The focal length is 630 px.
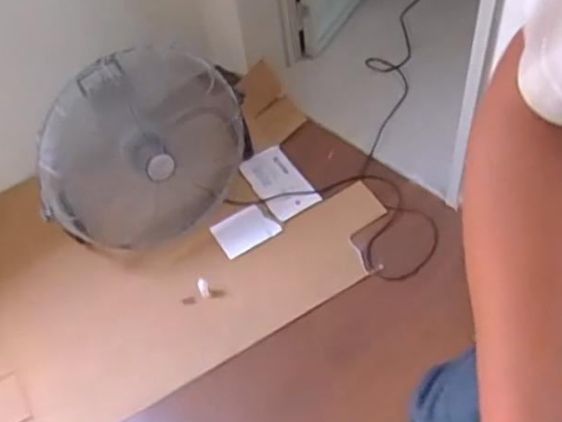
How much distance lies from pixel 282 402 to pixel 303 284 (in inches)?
13.10

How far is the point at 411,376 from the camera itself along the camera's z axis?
60.45 inches

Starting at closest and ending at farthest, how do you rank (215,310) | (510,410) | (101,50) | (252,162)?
(510,410) → (101,50) → (215,310) → (252,162)

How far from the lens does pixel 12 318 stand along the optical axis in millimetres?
1717

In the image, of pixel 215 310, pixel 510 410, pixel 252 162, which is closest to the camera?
pixel 510 410

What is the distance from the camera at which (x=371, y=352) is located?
1570 millimetres

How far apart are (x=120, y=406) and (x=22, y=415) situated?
24.5cm

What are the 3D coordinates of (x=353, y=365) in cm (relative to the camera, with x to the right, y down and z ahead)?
(18.2, 38.9, 155.4)

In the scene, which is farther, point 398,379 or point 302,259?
point 302,259

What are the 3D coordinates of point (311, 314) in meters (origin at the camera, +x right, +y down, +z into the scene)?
(0.081, 0.273, 1.640)

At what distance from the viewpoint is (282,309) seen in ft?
5.508

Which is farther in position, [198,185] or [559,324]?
[198,185]

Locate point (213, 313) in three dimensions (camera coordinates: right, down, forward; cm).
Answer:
(-18.1, 27.4, 167.2)

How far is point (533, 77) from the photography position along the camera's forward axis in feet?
1.159

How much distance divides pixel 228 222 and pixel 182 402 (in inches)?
21.14

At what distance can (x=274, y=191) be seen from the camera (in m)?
1.898

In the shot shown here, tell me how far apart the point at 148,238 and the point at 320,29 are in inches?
40.17

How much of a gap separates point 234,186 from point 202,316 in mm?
416

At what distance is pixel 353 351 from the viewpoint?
1.572 meters

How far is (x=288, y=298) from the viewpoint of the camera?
1.696 metres

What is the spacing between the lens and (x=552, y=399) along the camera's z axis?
0.369 metres

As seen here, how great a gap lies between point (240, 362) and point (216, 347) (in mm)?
74
